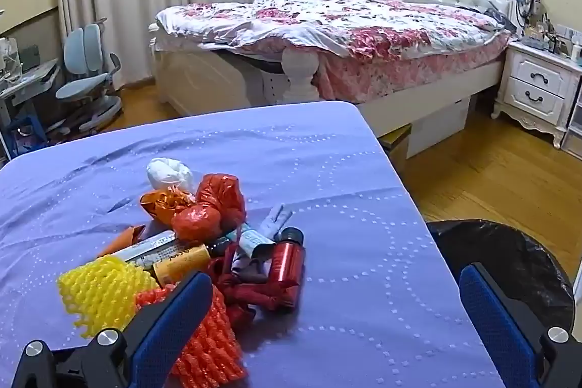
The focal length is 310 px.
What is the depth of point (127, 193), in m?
0.318
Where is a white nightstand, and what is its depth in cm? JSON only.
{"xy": [539, 82], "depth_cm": 155.4}
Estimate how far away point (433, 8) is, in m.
1.687
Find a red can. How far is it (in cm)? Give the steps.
Location: (289, 254)
Endpoints: (270, 264), (303, 271)
Span in pixels = √((303 − 270)² + (271 − 264)²) = 34 px
True span ≈ 2.5 cm
Distance from the camera = focal length × true span / span in pixels = 310 × 2.5 / 34 = 22.8 cm
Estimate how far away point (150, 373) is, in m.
0.062
